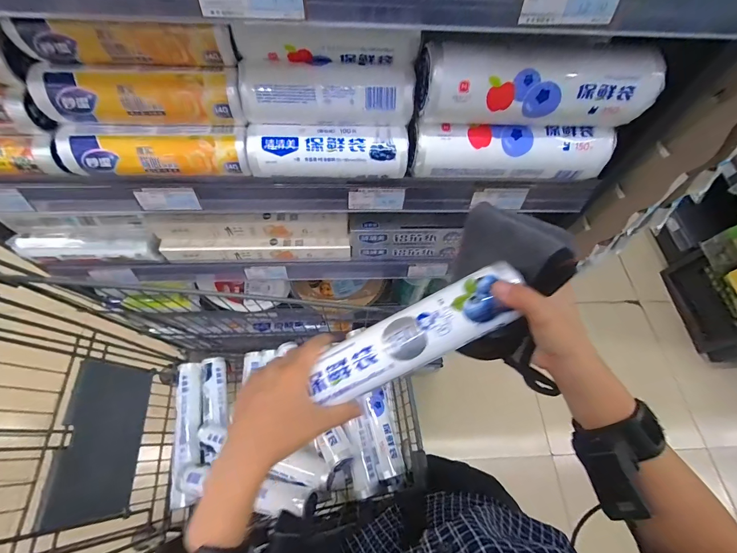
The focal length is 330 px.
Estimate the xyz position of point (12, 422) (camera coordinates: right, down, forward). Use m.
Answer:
(-0.551, 0.226, 0.512)

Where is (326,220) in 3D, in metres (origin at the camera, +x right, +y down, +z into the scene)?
(-0.068, -0.091, 0.539)

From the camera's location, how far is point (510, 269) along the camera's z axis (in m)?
0.290

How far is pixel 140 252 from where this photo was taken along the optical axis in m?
0.539

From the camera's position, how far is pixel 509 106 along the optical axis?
33.7 centimetres

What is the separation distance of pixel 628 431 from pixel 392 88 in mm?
380

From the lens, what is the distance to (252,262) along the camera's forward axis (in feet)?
1.922

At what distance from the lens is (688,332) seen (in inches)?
63.41

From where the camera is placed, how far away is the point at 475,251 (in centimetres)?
32.3

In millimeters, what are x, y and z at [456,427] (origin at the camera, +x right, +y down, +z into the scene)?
(424, 730, 1594)

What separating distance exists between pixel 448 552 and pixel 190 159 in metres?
0.432

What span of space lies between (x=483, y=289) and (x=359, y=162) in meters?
0.199

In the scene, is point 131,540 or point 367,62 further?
point 131,540

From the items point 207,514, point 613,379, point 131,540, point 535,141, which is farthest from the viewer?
point 131,540

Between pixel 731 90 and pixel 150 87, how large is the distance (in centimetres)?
58.1

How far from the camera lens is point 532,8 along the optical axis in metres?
0.253

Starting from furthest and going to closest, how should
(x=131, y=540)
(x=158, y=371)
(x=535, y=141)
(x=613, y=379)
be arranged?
(x=158, y=371)
(x=131, y=540)
(x=535, y=141)
(x=613, y=379)

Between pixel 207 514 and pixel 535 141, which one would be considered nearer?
pixel 207 514

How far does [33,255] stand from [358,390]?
23.32 inches

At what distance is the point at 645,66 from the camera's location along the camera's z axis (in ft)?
1.093

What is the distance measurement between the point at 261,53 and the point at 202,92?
0.072 metres

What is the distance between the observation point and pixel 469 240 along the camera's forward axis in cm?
32.4
